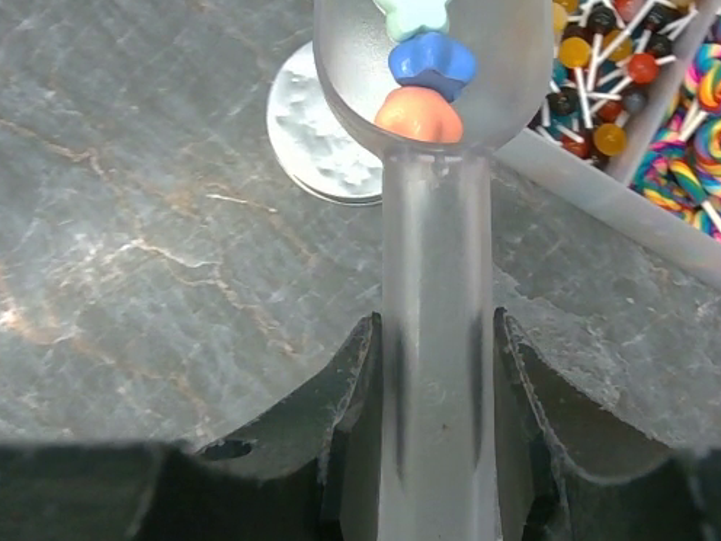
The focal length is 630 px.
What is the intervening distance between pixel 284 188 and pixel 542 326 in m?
0.144

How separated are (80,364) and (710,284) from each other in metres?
0.307

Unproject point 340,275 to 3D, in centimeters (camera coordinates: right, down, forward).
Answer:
(-0.8, 0.2, 30.9)

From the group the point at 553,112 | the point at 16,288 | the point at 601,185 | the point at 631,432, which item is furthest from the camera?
the point at 16,288

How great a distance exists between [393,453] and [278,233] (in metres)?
0.191

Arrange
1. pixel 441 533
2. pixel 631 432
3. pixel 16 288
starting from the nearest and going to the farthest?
pixel 631 432
pixel 441 533
pixel 16 288

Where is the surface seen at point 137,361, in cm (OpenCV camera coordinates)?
(-10.1, 4.2, 30.8)

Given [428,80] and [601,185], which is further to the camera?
[601,185]

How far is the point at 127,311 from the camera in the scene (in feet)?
1.015

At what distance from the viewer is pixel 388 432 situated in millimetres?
136

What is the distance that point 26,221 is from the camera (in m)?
0.313

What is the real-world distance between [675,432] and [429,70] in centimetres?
25.5

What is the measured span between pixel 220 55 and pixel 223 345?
0.460ft

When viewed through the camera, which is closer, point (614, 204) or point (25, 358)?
point (614, 204)

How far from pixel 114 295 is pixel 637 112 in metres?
0.262

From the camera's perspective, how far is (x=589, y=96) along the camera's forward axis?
0.291m

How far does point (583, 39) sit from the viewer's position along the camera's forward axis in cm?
28.6

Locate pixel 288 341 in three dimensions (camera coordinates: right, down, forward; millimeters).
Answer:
(-33, 33, 307)

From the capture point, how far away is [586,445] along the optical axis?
0.239ft

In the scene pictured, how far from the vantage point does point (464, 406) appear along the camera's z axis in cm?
13.3

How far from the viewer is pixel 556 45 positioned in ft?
0.945

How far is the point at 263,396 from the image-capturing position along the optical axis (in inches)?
12.04

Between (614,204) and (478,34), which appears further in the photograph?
(614,204)
